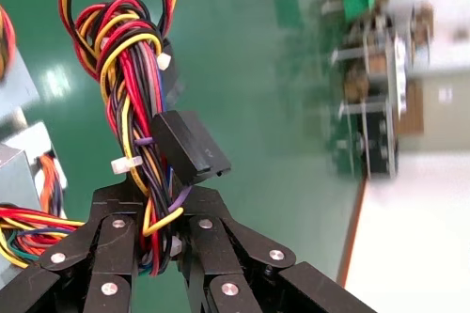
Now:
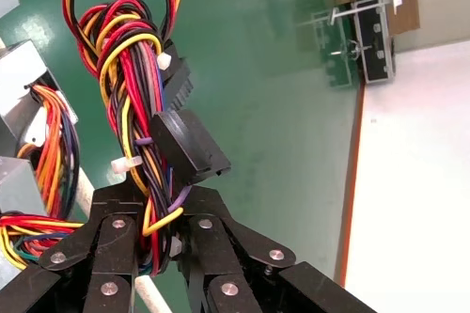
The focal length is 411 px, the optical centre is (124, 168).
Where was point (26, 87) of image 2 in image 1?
[34, 154]
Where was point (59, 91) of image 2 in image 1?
[56, 159]
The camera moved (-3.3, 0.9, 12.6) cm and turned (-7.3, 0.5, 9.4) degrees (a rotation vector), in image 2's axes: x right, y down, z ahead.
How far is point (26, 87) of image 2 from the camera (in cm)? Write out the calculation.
Match in image 1: (34, 154)
Lens distortion: small
Without the rotation = (34, 154) rotated by (7.3, -0.5, -9.4) degrees = (24, 117)
Shift in y = 117 - 87 = 30 px
Pixels from centre = 117 - 168 = -51 px
Depth = (focal length × move down - pixels from centre × move ahead) / shift = (411 × 0.9 - (-51) × 12.6) / 30 = (369.9 - (-642.6)) / 30 = 1012.5 / 30 = 33.8 cm
